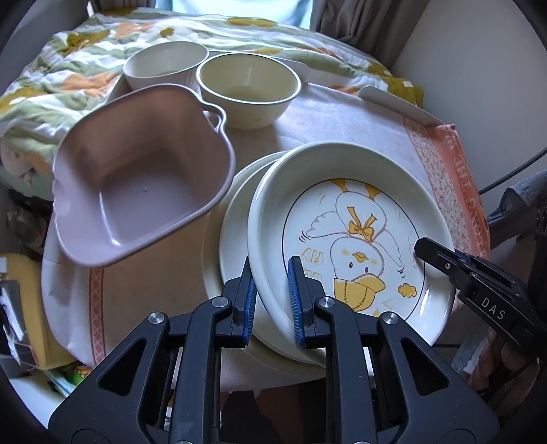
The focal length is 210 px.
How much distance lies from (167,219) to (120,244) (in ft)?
0.170

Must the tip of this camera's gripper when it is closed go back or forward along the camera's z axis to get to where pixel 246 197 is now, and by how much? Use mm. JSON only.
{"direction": "forward", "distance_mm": 20}

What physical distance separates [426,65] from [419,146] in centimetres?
101.7

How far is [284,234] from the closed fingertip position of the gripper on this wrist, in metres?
0.021

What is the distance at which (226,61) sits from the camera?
0.203m

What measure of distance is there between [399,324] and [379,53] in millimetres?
1580

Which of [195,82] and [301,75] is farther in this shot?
[301,75]

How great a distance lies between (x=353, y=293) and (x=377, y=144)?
247 mm

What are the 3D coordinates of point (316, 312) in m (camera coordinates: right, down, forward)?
(0.017, 0.040, 0.075)

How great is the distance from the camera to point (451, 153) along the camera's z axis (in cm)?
34.3

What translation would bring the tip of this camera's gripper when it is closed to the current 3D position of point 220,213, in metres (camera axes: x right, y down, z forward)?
(-0.037, -0.032, 0.014)

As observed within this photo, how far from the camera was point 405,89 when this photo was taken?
2.140 feet

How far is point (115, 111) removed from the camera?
13.9cm

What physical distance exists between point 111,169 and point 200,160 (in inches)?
4.04

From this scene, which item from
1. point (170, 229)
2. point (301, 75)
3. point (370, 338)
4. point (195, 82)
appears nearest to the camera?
point (370, 338)

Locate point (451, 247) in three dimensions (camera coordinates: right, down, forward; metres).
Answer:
(0.156, 0.033, 0.134)

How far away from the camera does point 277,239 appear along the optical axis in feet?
0.433

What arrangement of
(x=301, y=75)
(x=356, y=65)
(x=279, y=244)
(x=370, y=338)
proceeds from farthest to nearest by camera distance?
(x=356, y=65)
(x=301, y=75)
(x=279, y=244)
(x=370, y=338)

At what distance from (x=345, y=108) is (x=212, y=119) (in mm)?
241

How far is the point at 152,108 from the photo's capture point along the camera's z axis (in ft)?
0.534

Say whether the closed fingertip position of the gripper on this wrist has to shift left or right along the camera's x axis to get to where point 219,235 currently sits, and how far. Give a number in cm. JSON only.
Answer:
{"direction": "left", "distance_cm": 3.6}

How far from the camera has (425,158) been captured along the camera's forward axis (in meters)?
0.323

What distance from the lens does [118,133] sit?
0.511ft

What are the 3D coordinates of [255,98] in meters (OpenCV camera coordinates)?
(-0.023, -0.142, 0.242)

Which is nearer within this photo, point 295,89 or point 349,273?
point 349,273

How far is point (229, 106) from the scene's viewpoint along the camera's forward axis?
173 millimetres

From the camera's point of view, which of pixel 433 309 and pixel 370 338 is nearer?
pixel 370 338
